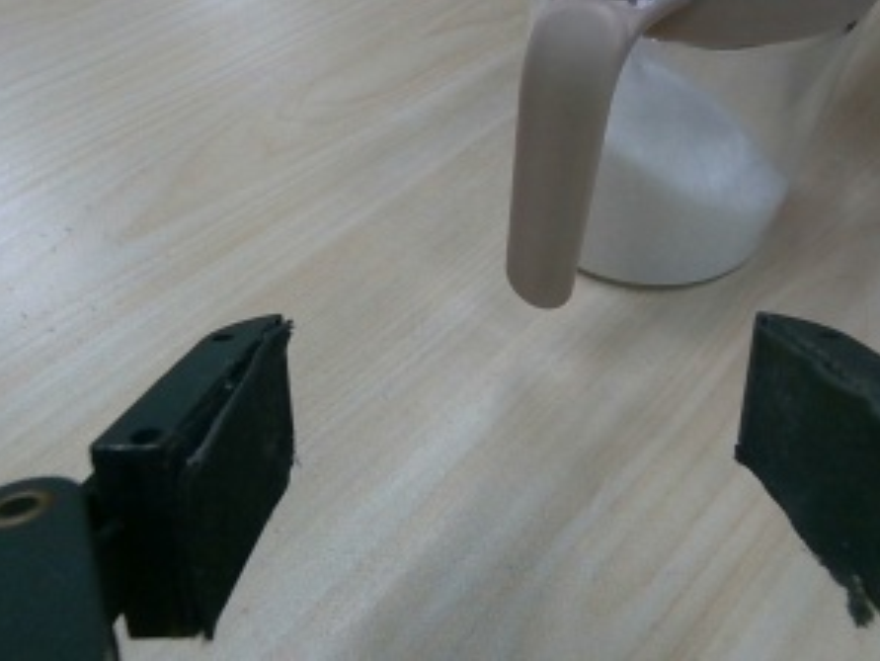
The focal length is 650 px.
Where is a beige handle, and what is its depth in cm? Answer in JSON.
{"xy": [588, 28], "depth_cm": 11.2}
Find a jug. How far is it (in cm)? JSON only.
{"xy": [688, 48], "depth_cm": 13.3}
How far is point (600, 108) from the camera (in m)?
0.117
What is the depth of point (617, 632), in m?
0.131
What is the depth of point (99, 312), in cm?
18.9
